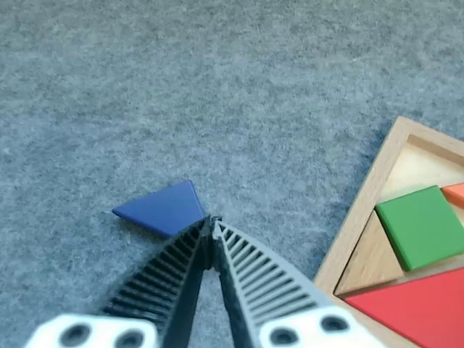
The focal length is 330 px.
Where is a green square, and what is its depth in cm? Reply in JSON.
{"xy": [420, 227], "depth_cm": 16.4}
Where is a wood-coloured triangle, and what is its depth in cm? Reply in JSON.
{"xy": [370, 258], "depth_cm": 16.2}
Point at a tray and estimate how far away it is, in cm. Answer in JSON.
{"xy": [360, 210], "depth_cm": 17.2}
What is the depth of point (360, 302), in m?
0.154
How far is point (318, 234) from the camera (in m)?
0.177
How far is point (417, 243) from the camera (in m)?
0.161
